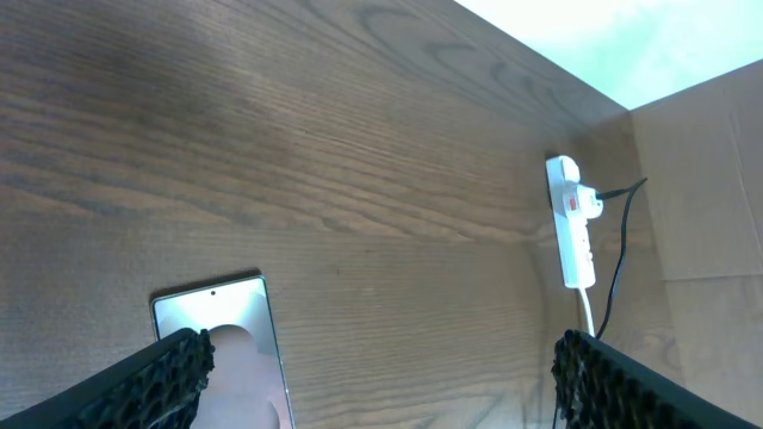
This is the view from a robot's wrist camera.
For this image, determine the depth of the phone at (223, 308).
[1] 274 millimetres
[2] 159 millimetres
[1]
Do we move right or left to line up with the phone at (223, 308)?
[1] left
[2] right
[1]
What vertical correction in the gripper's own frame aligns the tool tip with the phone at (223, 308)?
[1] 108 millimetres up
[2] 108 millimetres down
[2]
